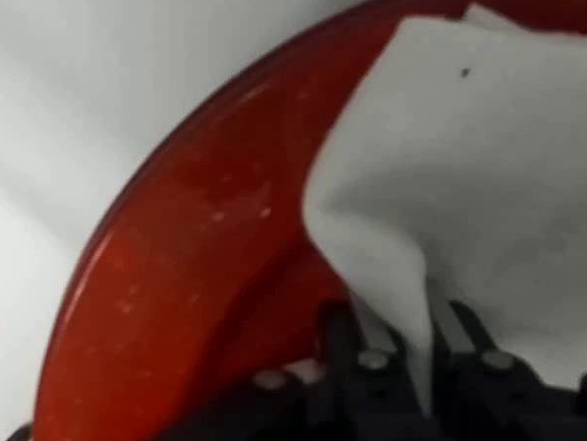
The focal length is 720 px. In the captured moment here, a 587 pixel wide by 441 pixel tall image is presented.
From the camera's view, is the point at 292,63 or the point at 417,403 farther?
the point at 292,63

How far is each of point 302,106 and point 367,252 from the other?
35 mm

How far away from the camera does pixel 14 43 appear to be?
18.0 cm

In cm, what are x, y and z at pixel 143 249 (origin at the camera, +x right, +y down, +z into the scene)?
(-3.4, 0.7, 16.3)

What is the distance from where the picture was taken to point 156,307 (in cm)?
16.9

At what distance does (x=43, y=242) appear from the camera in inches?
7.76

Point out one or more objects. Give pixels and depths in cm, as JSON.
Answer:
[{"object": "plate", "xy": [178, 288], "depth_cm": 16.9}]

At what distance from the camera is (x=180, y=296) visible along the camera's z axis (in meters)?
0.17

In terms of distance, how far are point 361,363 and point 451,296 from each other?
0.148ft

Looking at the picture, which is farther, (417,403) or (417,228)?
(417,228)

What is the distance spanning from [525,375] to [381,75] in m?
0.07

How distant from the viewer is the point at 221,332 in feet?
0.58

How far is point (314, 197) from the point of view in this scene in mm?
158

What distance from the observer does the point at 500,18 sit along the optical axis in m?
0.15

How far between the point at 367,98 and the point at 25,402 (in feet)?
0.46

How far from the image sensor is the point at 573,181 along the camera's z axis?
15.8 cm

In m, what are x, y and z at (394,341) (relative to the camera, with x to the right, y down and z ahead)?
(0.020, 0.024, 0.144)

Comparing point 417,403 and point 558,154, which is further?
point 558,154
